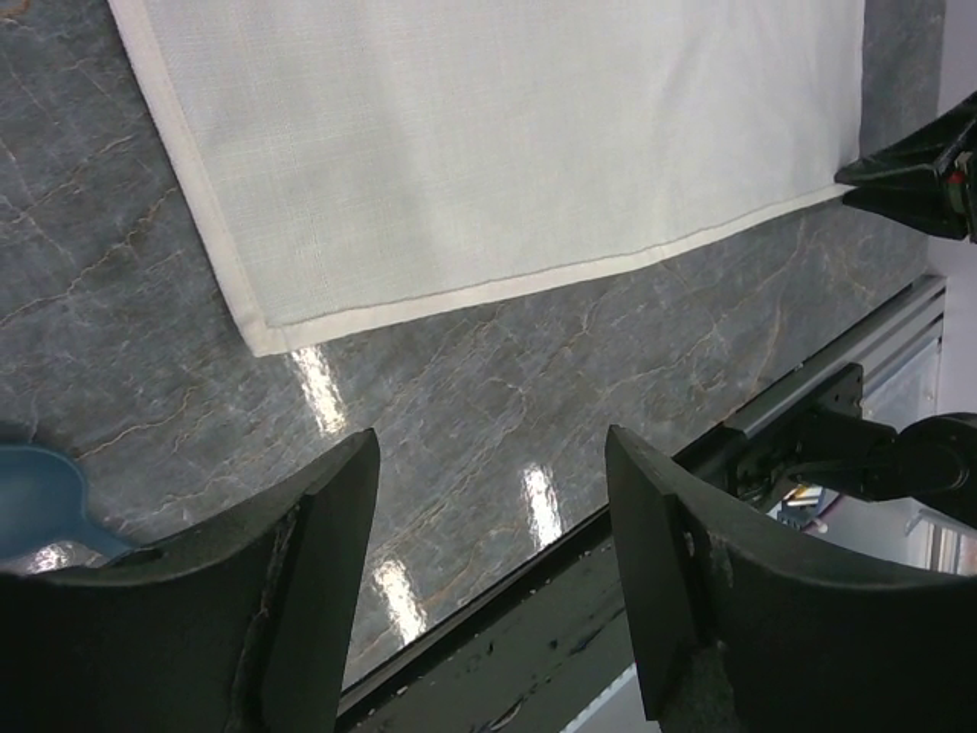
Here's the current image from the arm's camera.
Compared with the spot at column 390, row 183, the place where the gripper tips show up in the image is lower.
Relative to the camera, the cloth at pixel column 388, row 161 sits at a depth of 10 inches.
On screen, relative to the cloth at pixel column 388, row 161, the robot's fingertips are lower.
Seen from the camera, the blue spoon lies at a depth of 7 inches.
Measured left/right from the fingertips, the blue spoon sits 6 inches to the left.
